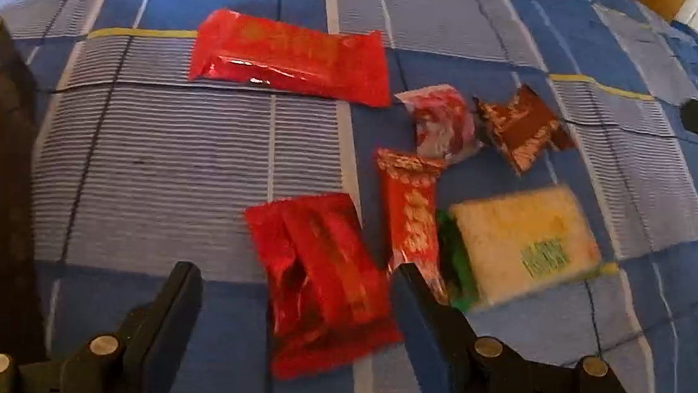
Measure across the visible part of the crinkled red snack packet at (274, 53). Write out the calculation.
True size ≈ 11.8 cm
Edge pixels: (195, 42), (387, 70)
Size in the image = sqrt((387 - 195)^2 + (70 - 42)^2) = 194 px
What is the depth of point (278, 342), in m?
0.136
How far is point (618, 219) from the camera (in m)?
0.190
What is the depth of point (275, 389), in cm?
13.3
